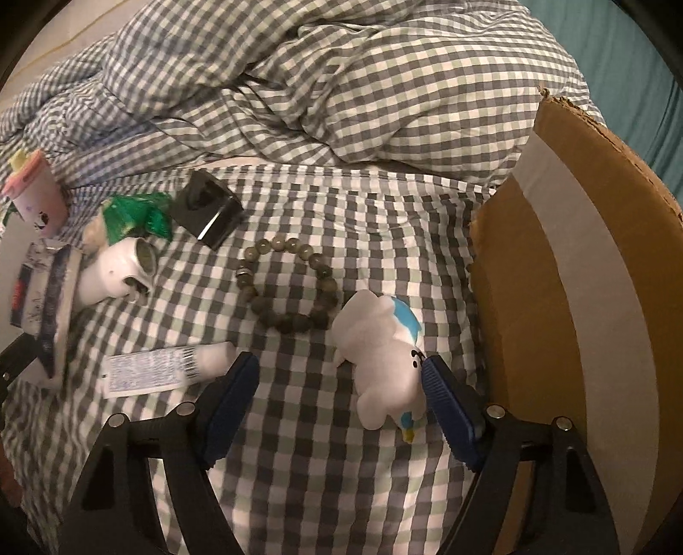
the white toy located at (380, 363) to the cardboard box located at (555, 299) dist:
8.2 cm.
distance from camera to the white toy located at (380, 363):
11.4 cm.
the bed located at (299, 470) camera range:
11.5 cm.
the cardboard box located at (555, 299) depth:
8.0 cm.
depth reading for the spot at pixel (503, 466):
4.5 cm.
